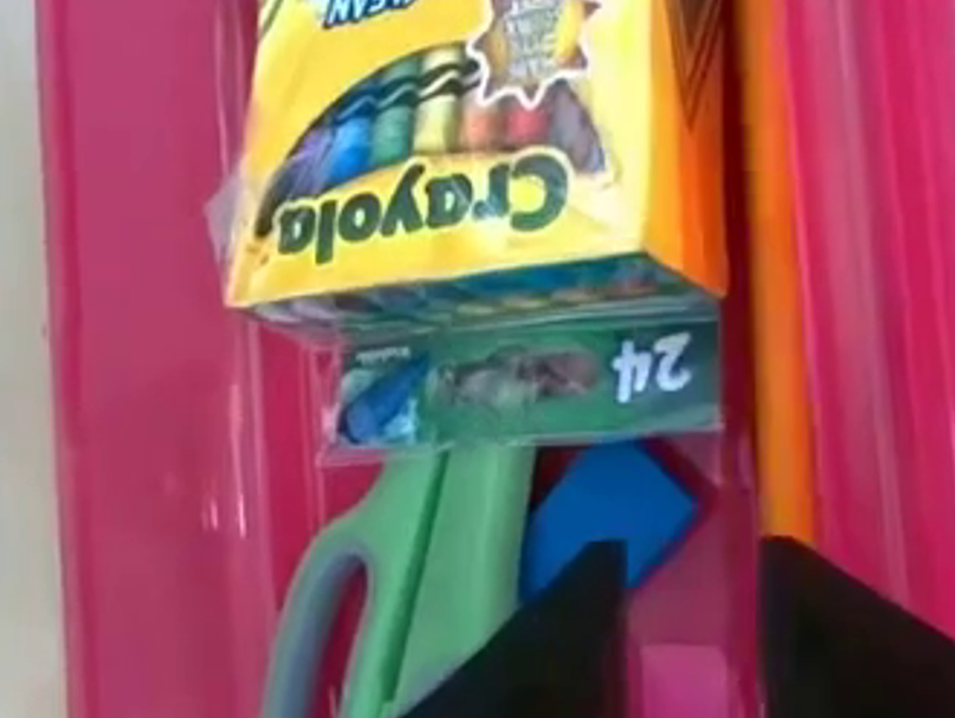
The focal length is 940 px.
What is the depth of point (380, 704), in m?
0.142
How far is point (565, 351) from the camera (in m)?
0.131
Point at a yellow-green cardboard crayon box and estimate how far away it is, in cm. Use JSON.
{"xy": [473, 108], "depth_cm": 11.8}
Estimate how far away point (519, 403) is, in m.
0.133
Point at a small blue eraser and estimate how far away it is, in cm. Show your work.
Position in the image: (614, 513)
Opposite edges: (527, 528), (699, 504)
Apparent size = sqrt((699 - 527)**2 + (528 - 504)**2) = 174 px
Actual size ~ 2.7 cm
Depth = focal length * actual size / apparent size = 940 * 2.7 / 174 = 14.6 cm
